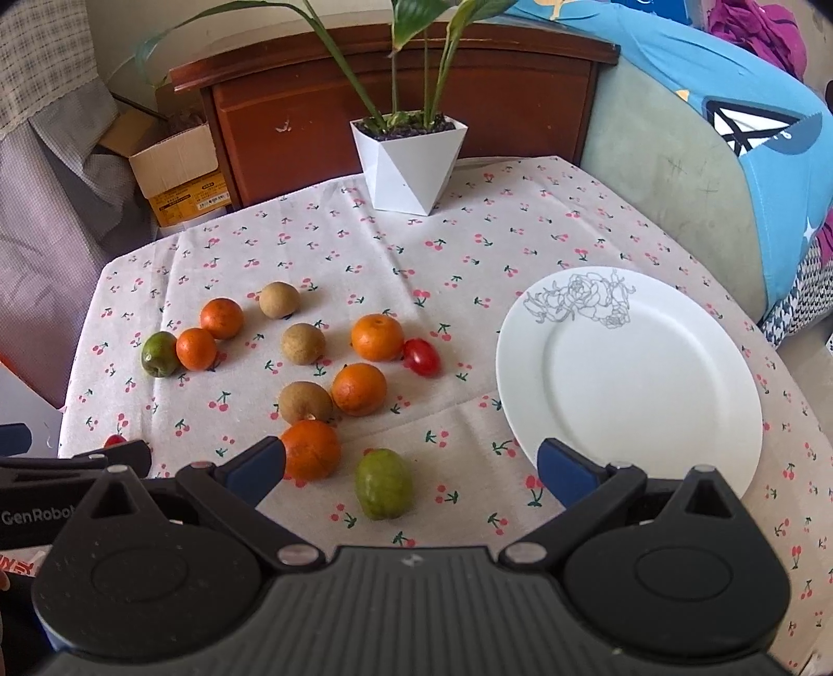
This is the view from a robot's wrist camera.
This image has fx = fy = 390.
<question>In the real world, how wide is the tan fruit seen at column 302, row 341? Give it in cm. Format: JSON</question>
<answer>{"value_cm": 3}</answer>
<question>which is nearer, the white plate or the planter
Format: JSON</question>
<answer>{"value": "white plate"}</answer>
<question>What distance separates the tan fruit seen at column 302, row 341 from the camera? Give it in cm. Format: JSON</question>
<answer>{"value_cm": 23}</answer>
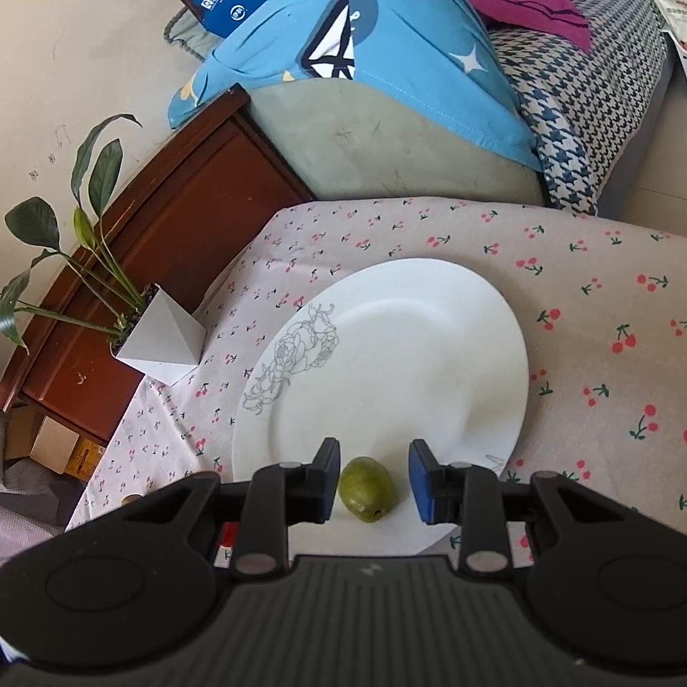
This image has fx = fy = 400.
<question>In the real world, how wide is the green fruit seen at column 365, row 488? Give it in cm. Format: JSON</question>
<answer>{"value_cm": 3}</answer>
<question>which is nearer, the white plate or the green fruit seen at column 365, row 488
Format: JSON</question>
<answer>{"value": "green fruit"}</answer>
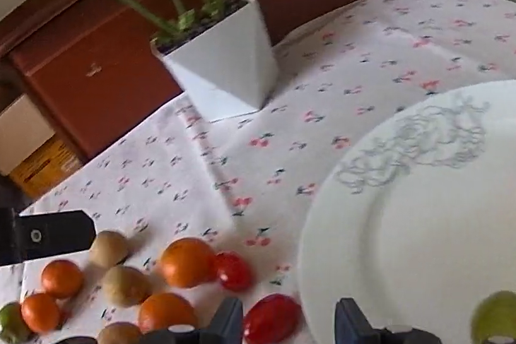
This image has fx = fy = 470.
<question>In the real world, how wide is the red cherry tomato seen at column 271, row 321? Give it in cm. Format: JSON</question>
<answer>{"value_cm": 3}</answer>
<question>which is nearer, the red cherry tomato seen at column 271, row 321 or the green fruit seen at column 506, row 313
Format: JSON</question>
<answer>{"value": "green fruit"}</answer>
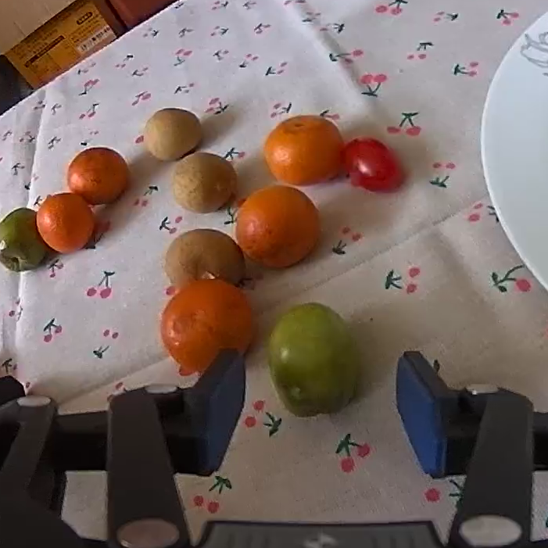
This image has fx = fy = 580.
<question>In the real world, how wide is the orange seen at column 276, row 224? Give it in cm. Format: JSON</question>
<answer>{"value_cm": 3}</answer>
<question>which is nearer, the green fruit seen at column 315, row 358 or the orange seen at column 276, row 224
Format: JSON</question>
<answer>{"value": "green fruit"}</answer>
